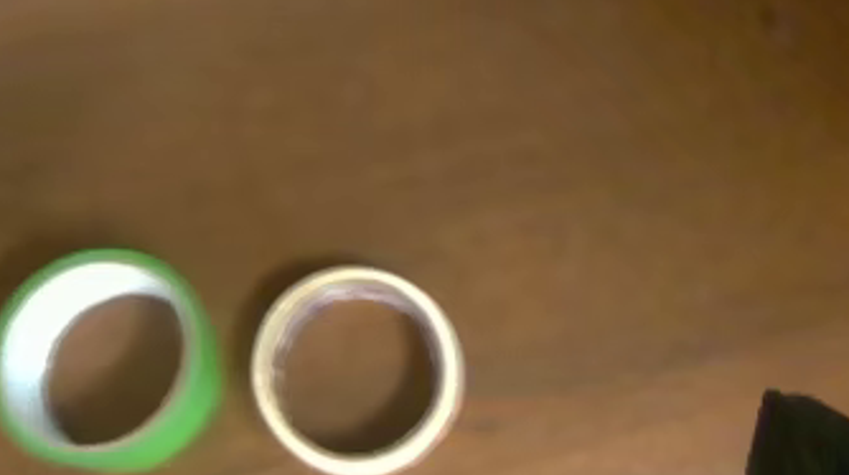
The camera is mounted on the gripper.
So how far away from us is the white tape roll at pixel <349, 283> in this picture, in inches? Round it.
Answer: 15
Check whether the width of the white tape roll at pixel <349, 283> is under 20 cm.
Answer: yes
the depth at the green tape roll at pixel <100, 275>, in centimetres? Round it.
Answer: 37
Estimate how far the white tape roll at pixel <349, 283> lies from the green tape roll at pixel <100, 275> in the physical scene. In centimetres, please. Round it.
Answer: 11
